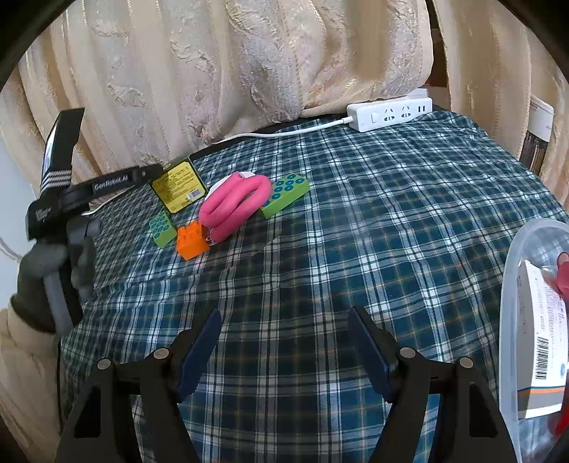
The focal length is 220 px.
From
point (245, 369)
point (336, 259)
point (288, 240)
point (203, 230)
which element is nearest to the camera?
point (245, 369)

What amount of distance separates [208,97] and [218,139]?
4.04 inches

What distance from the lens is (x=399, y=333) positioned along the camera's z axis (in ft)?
0.387

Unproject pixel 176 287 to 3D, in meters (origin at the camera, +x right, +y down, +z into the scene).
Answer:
(-0.107, 0.036, 0.193)

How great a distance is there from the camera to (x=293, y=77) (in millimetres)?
275

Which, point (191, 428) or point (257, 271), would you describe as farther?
point (257, 271)

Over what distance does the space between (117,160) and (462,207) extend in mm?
676

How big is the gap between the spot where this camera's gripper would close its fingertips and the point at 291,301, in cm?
2.5

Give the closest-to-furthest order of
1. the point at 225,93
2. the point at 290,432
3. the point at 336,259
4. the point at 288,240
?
the point at 290,432 → the point at 336,259 → the point at 288,240 → the point at 225,93

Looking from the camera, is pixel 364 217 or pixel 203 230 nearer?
pixel 364 217

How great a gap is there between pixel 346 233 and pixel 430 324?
99 mm

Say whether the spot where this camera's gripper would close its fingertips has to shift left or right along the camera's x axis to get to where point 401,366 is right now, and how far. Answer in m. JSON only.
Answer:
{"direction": "right", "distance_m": 0.043}

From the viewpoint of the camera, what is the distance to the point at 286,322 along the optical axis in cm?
14.5

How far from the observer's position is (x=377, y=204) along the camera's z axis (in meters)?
0.190

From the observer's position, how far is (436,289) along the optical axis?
126mm

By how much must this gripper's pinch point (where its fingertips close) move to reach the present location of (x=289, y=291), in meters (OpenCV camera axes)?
(0.001, -0.007, 0.031)

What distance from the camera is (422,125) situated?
282mm

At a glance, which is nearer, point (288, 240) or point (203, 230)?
point (288, 240)

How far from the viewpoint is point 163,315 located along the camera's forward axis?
0.177 meters

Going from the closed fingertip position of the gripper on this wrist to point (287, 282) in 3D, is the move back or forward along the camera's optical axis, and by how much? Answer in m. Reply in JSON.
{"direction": "forward", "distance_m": 0.036}

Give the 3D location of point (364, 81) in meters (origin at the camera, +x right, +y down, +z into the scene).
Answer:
(0.130, -0.281, 0.267)

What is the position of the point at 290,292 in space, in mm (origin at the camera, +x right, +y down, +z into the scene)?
(3, 30, 159)

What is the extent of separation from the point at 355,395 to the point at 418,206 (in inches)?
6.55

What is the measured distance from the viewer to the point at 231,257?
198mm

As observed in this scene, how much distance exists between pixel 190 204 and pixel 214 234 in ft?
0.386

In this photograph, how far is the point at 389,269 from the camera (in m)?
0.147

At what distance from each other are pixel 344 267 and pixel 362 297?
2.8 centimetres
